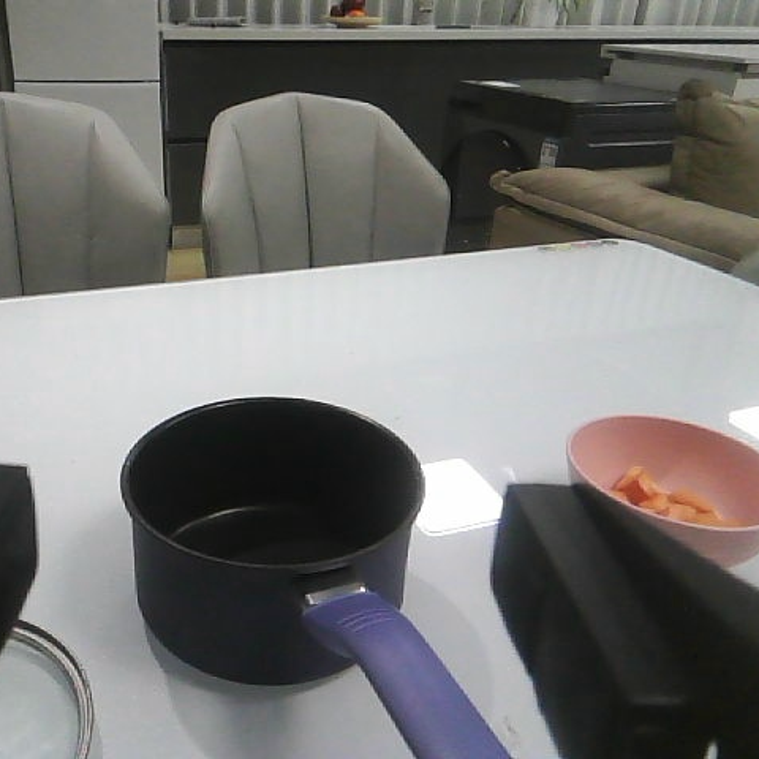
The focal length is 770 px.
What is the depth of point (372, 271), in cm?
103.2
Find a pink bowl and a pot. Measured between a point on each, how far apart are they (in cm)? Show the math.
Pink bowl: pixel (683, 454), depth ≈ 55.3 cm
Pot: pixel (272, 506), depth ≈ 53.0 cm
Difference in the image plane ≈ 29.3 cm
Depth difference = 55.3 − 53.0 = 2.3 cm
Total distance = √(difference in the image plane² + depth difference²) = √(29.3² + 2.3²) = 29.4 cm
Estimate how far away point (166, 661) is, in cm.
42.2
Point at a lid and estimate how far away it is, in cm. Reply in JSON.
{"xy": [37, 712], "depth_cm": 39.2}
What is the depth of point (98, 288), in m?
1.367
